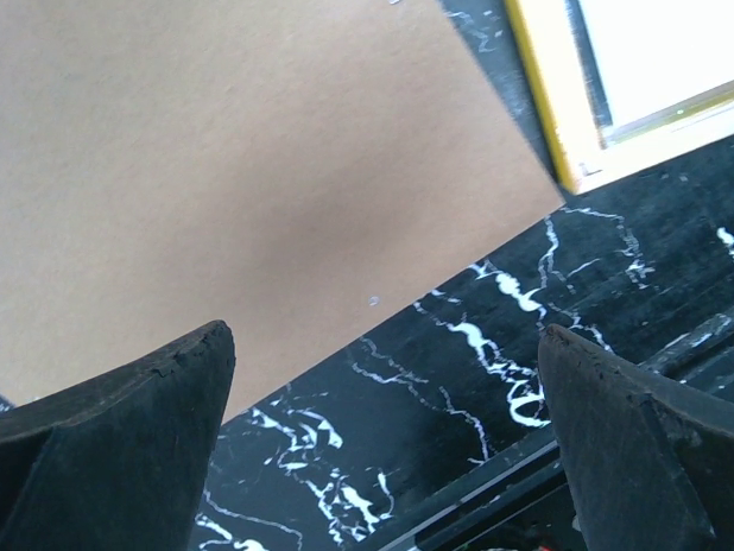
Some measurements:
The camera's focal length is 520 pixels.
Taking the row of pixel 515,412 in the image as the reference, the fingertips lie above it.
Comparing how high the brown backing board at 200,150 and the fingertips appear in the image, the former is higher.
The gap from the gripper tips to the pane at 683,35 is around 16.3 centimeters.
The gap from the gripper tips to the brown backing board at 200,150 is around 13.2 centimeters.
